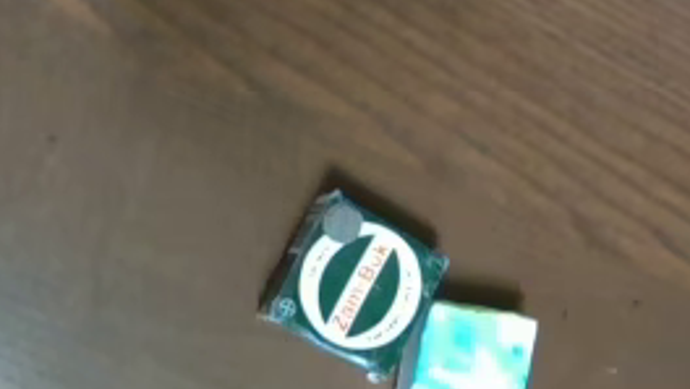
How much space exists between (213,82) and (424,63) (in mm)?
104

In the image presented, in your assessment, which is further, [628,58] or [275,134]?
[628,58]

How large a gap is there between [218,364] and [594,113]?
0.224 metres

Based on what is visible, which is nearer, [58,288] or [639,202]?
[58,288]

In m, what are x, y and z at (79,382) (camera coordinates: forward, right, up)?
(0.367, -0.119, -0.085)

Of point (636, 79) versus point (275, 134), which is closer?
point (275, 134)

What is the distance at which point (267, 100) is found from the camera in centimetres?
40.2

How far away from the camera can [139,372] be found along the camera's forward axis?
1.234 ft

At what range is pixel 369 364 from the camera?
38.8 cm

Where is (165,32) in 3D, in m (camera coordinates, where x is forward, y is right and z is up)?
(0.388, -0.083, 0.075)

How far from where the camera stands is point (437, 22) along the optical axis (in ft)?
1.415

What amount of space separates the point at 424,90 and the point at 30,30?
0.189 meters

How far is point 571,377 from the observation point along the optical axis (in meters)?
0.443

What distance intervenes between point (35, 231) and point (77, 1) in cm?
10.7

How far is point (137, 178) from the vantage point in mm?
380

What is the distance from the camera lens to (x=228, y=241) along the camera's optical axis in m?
0.393

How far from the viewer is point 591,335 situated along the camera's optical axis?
0.448m

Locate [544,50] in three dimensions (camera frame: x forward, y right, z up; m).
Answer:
(0.448, 0.094, 0.070)

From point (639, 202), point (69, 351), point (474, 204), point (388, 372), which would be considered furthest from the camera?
point (639, 202)

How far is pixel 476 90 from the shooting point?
1.430 feet

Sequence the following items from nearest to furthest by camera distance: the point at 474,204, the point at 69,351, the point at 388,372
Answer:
the point at 69,351
the point at 388,372
the point at 474,204

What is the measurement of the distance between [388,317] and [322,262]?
0.039 m

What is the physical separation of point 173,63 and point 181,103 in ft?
0.061
